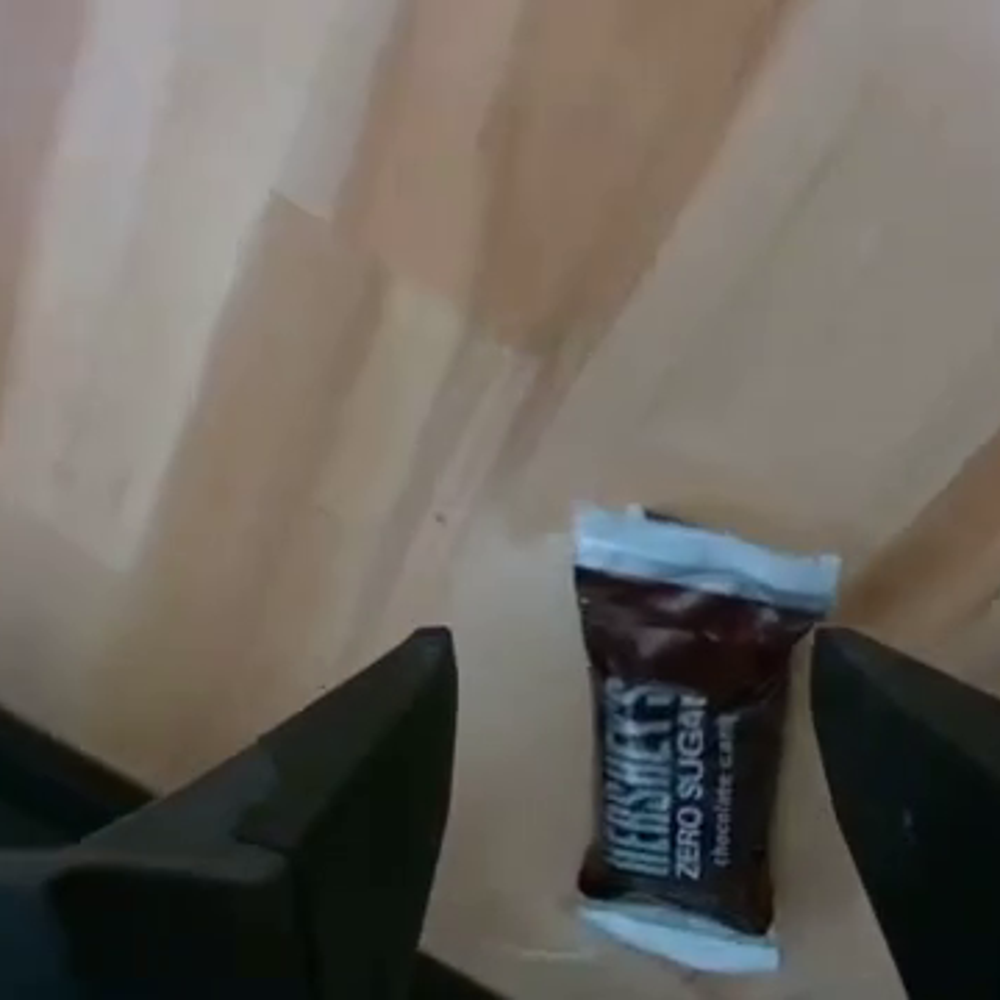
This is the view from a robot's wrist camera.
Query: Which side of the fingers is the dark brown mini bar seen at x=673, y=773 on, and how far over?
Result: 0.6 cm right.
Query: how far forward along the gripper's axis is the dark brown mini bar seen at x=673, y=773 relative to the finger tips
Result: Approximately 0.6 cm.
